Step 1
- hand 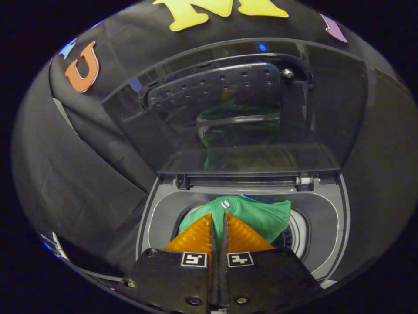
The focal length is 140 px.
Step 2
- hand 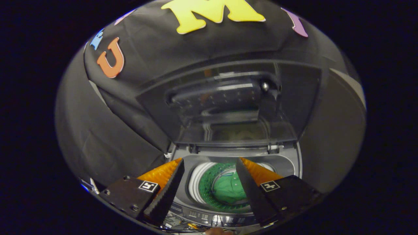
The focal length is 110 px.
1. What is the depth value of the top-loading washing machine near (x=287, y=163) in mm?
205
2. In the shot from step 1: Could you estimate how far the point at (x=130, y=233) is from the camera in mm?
912
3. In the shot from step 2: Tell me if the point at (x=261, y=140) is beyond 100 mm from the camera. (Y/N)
Y
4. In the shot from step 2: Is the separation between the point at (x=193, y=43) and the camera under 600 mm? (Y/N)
Y
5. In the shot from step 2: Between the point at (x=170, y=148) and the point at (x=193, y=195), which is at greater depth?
point at (x=170, y=148)
